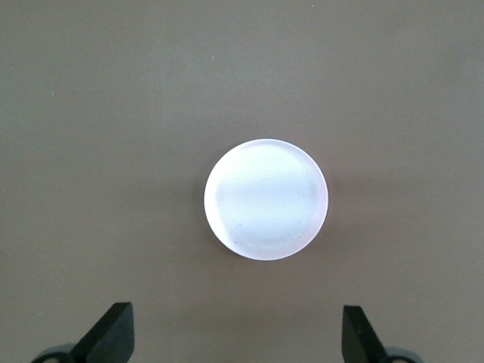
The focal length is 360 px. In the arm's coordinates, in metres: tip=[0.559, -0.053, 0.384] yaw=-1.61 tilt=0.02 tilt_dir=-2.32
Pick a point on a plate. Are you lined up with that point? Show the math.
Plate: pixel (265, 189)
Spot straight below the gripper: (250, 190)
Offset right in the picture ~ 0.023 m
Offset up in the picture ~ 0.001 m
Picture right, in the arm's axes = (cos(yaw), sin(yaw)) = (cos(-1.61), sin(-1.61)) = (-0.039, -0.999)
Picture up, in the arm's axes = (-sin(yaw), cos(yaw)) = (0.999, -0.039)
Move = offset right * picture right + offset up * picture up = 0.023 * (-0.039, -0.999) + 0.001 * (0.999, -0.039) = (0.000, -0.023) m
Goal = tip + move = (0.559, -0.053) + (0.000, -0.023) = (0.559, -0.076) m
Length of the move = sqrt(0.000**2 + (-0.023)**2) = 0.023 m
Lined up (within 0.02 m)? 0.023 >= 0.02, so no
